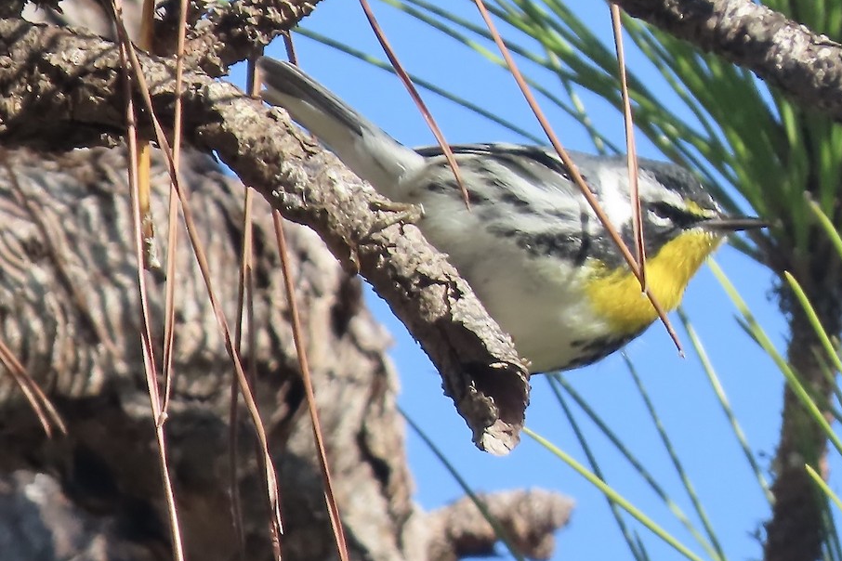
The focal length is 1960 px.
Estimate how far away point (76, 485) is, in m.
0.39
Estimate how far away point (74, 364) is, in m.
0.37
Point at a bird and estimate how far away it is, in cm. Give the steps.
Position in the image: (533, 226)
Opposite edges: (266, 97), (680, 293)
Size in the image = sqrt((680 - 266)^2 + (293 - 97)^2) = 458 px
Real size ≈ 10.8 cm
Depth = focal length * real size / size in the image = 1960 * 10.8 / 458 = 46.2 cm
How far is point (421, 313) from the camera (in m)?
0.28
